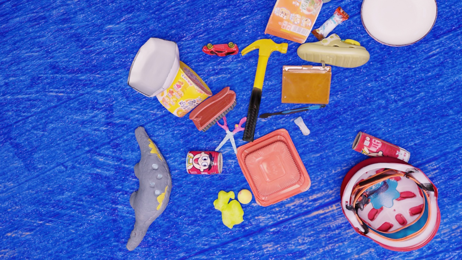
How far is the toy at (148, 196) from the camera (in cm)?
94.7
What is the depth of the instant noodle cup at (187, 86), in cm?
93.2
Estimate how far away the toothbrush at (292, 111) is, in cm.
93.9
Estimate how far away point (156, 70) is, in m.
0.908
